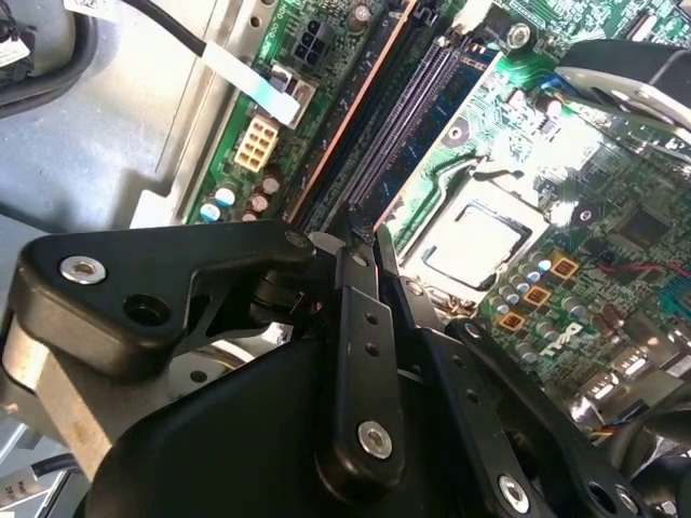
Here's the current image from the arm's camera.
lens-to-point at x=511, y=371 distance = 11 centimetres.
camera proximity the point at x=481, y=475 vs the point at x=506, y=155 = The point at x=481, y=475.
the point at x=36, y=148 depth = 18 centimetres.
